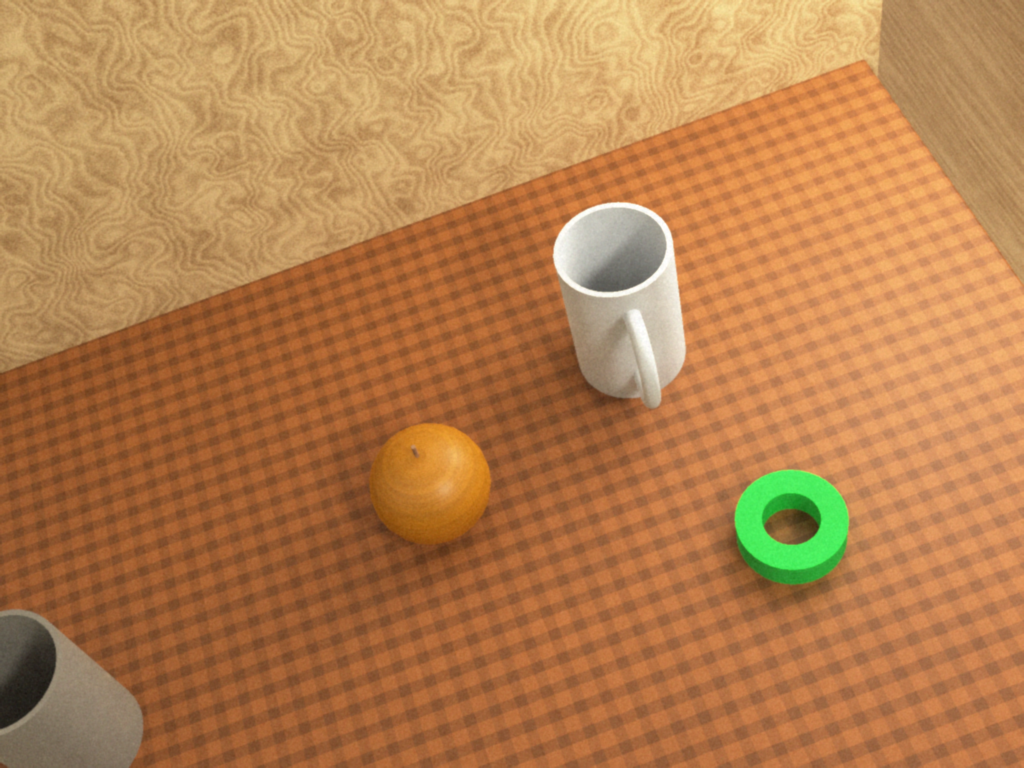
which one is more distant the mug at pixel (625, 317) or pixel (660, 203)

pixel (660, 203)

Could you estimate how far pixel (101, 716) is from the camera?

71.7 centimetres

Please report the distance between the lens and pixel (407, 537).

76.7 centimetres

Distance between pixel (355, 748) and the mug at pixel (625, 317) please

27.7 centimetres

100 centimetres: is pixel (417, 697) farther than that from the camera? (Y/N)

N

Say the depth of pixel (355, 748).

73.6 centimetres

